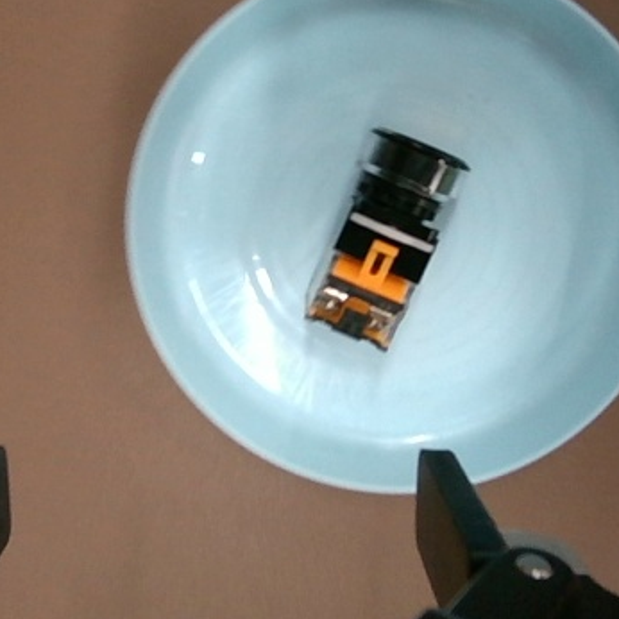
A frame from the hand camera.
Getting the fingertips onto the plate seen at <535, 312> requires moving 0.109 metres right, 0.024 metres up and 0.085 metres forward.
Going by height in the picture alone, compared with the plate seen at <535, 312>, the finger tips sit lower.
